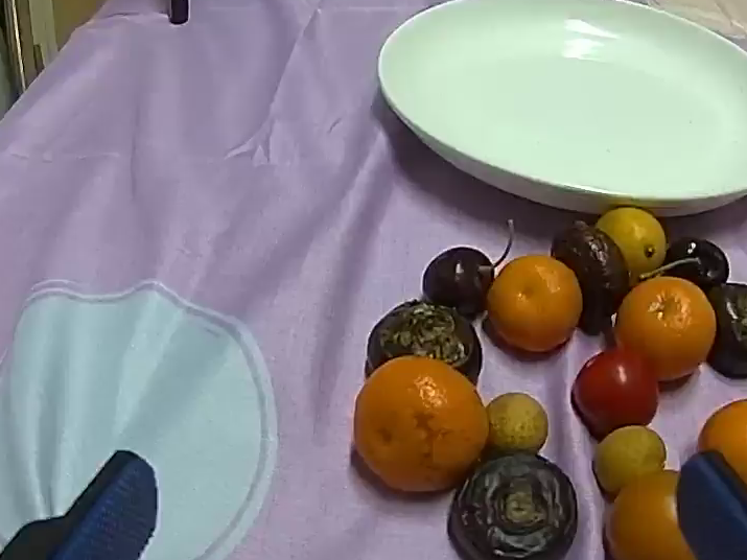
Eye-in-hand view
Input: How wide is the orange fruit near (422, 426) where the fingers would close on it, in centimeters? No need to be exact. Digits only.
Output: 4
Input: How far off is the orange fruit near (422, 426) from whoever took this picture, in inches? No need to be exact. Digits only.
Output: 8
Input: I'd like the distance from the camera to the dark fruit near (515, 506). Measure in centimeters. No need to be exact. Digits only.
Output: 19
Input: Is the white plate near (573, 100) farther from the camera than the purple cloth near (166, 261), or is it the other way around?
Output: white plate
